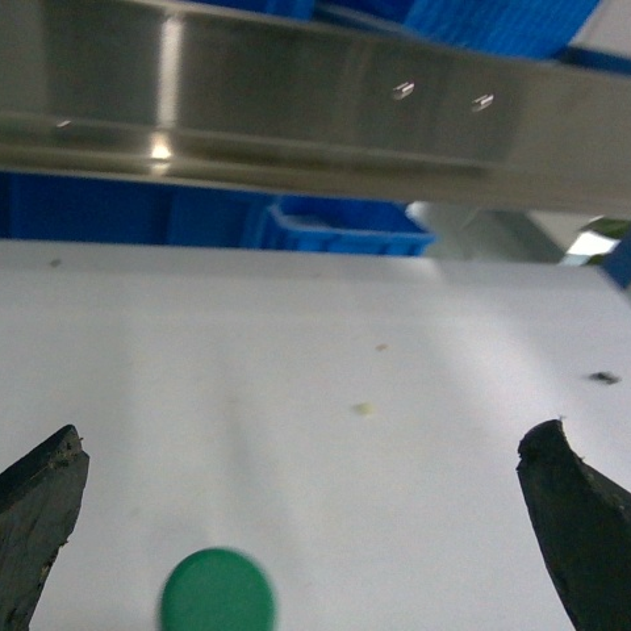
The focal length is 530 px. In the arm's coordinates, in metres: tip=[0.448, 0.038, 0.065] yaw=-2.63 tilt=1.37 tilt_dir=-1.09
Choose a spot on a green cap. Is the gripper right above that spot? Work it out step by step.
Green cap: at (217, 596)
Spot straight below the gripper: (242, 610)
Offset right in the image ≈ -0.008 m
Offset up in the image ≈ 0.004 m
Image right, in the arm's axes = (cos(yaw), sin(yaw)) = (cos(-2.63), sin(-2.63)) = (-0.872, -0.490)
Image up, in the arm's axes = (-sin(yaw), cos(yaw)) = (0.490, -0.872)
Move = offset right × image right + offset up × image up = -0.008 × (-0.872, -0.490) + 0.004 × (0.490, -0.872) = (0.009, 0.000) m
Target = tip + move = (0.448, 0.038) + (0.009, 0.000) = (0.457, 0.038) m
Length of the move = √(0.009² + 0.000²) = 0.009 m
Lined up (within 0.02 m)? 0.009 < 0.02, so yes
